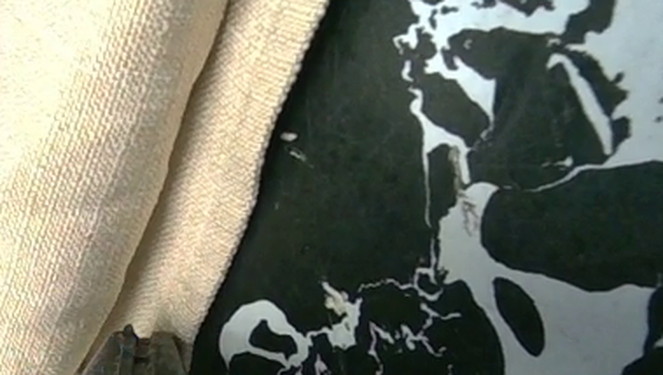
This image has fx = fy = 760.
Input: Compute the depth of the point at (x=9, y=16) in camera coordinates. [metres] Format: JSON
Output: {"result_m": 0.12}
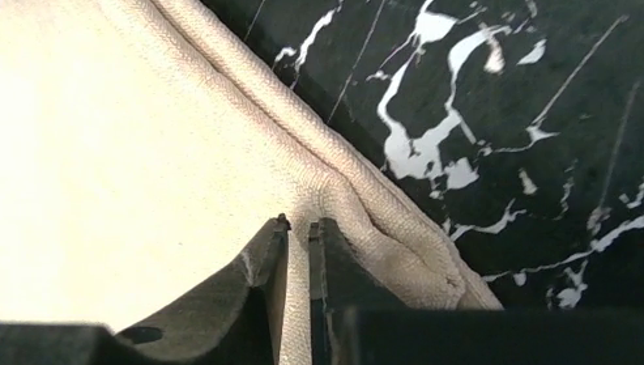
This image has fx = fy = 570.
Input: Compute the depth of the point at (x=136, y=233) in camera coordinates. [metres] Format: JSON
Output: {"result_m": 0.21}
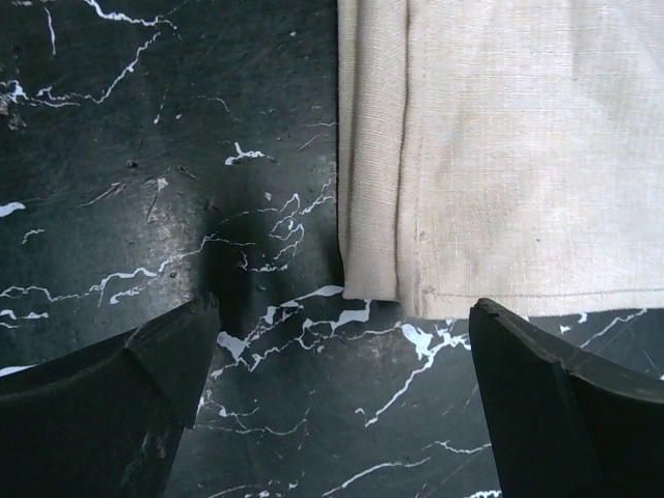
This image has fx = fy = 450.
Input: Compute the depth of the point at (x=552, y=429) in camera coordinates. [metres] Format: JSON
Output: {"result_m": 0.08}
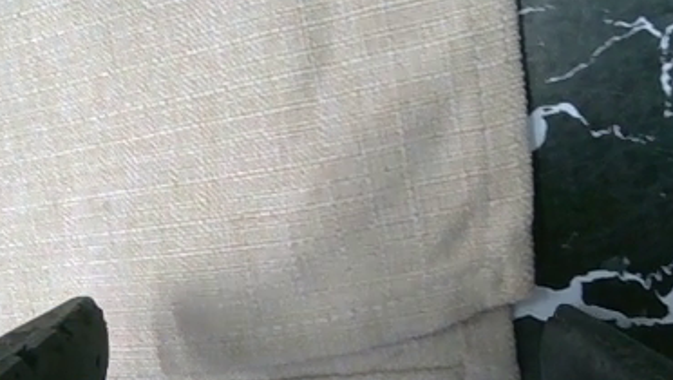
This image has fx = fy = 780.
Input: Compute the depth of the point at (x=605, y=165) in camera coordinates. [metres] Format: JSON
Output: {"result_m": 0.14}
